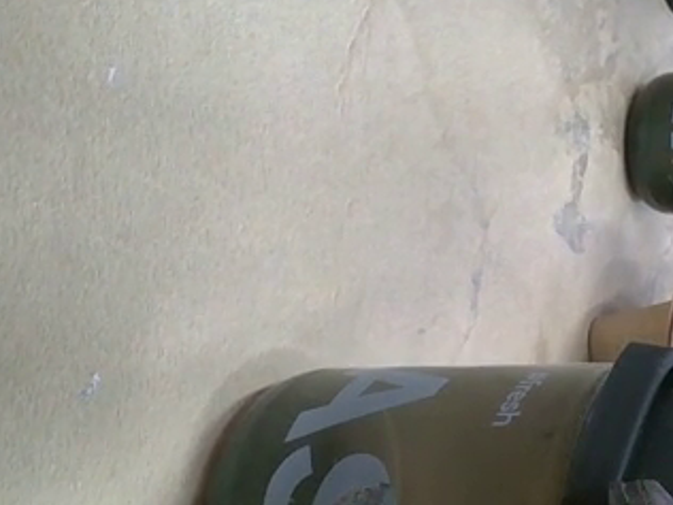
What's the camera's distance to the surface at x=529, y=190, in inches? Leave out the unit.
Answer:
13.2
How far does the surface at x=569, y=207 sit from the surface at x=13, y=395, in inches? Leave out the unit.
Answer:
9.7
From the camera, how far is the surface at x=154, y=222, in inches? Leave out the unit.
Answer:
7.8
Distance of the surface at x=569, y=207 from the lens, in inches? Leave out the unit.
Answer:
14.4
